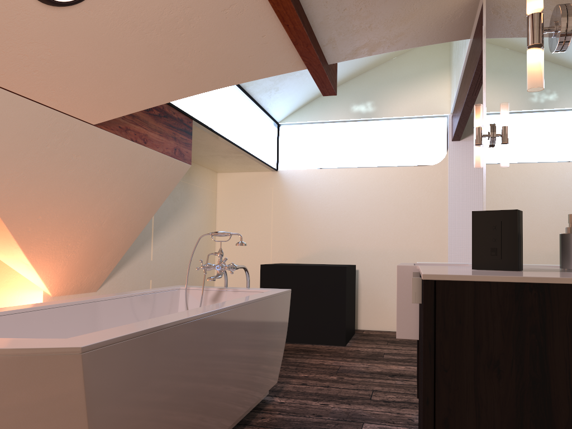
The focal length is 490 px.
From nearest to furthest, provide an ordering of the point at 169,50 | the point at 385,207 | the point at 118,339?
the point at 118,339 < the point at 169,50 < the point at 385,207

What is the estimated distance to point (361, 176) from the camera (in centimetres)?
591

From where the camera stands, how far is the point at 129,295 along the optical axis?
266cm

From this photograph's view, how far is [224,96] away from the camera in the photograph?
4589 mm

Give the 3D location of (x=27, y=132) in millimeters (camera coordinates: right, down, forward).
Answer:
(-1213, -479, 2319)

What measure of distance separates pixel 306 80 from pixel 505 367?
196 inches

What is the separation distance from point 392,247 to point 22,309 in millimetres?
4468

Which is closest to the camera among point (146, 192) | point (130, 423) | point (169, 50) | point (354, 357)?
point (130, 423)

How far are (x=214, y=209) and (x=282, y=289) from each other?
130 inches

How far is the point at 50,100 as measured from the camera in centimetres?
229

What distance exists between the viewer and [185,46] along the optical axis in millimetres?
2411

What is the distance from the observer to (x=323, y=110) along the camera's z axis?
6.10m

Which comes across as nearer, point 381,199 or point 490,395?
point 490,395

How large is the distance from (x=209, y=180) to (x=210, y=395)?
4.38 m

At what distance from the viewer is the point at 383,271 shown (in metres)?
5.78

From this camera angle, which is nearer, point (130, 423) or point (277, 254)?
point (130, 423)

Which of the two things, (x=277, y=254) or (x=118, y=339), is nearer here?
(x=118, y=339)

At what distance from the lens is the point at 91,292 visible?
3.91m

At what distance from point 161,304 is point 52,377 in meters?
1.82

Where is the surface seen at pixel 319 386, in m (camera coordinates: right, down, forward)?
(0.22, 1.02, 3.32)

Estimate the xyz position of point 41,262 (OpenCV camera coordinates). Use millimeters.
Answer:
(-1529, 175, 3098)

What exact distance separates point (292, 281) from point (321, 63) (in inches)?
95.3

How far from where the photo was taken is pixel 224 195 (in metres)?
6.33
